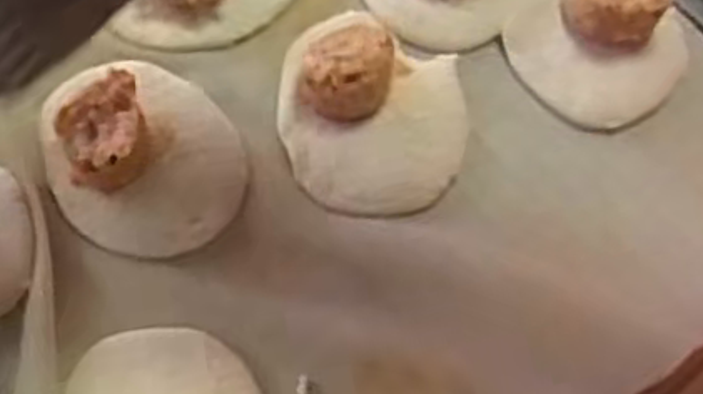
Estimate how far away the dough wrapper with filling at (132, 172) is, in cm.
45.6
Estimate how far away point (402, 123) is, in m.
0.46
